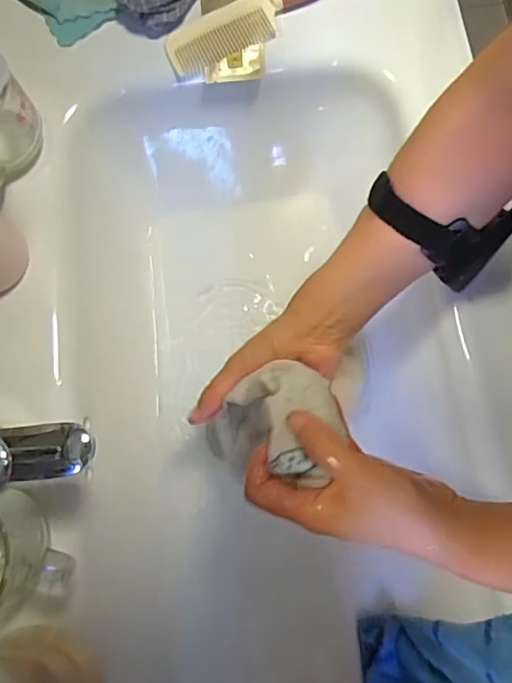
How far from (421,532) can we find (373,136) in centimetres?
38.3

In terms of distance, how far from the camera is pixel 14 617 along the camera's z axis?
1.386 feet

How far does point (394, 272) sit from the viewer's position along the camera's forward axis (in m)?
0.373

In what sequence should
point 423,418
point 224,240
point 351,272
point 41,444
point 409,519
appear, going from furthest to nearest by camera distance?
point 224,240 → point 423,418 → point 351,272 → point 41,444 → point 409,519

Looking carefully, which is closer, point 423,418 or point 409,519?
point 409,519

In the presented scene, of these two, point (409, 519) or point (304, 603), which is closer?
point (409, 519)

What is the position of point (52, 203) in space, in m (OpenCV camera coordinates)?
(-0.185, -0.128, 0.510)

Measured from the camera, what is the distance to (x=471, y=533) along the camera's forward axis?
12.00 inches

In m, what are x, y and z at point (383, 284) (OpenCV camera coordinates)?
(0.090, -0.041, 0.381)

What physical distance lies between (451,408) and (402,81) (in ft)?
1.036

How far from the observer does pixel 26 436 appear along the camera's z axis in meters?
0.345

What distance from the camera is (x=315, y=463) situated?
33.4cm

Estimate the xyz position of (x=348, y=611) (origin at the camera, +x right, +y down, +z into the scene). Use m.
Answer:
(0.086, 0.241, 0.525)

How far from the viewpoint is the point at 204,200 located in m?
0.565

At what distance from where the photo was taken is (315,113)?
0.525 meters

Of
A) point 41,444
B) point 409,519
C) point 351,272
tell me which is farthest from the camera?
point 351,272

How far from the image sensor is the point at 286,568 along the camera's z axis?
0.538 meters

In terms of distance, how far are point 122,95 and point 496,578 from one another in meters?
0.481

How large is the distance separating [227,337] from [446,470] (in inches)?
9.56

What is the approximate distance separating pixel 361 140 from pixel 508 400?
0.938ft

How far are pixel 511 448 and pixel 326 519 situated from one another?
7.40 inches

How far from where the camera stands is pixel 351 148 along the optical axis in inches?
21.25

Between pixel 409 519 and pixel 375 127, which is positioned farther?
pixel 375 127
